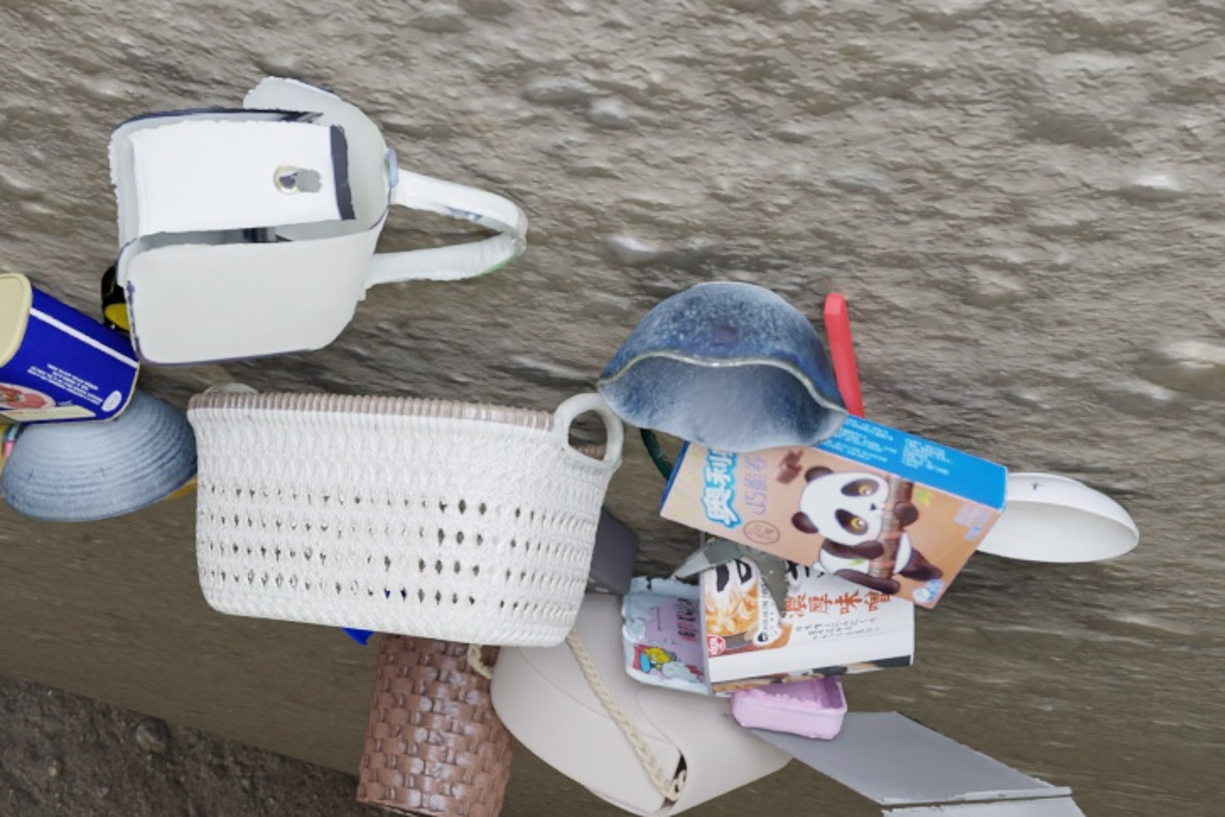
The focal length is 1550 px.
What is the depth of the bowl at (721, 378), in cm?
69.8
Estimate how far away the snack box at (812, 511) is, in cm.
78.8
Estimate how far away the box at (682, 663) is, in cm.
110.5
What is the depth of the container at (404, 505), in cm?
89.8
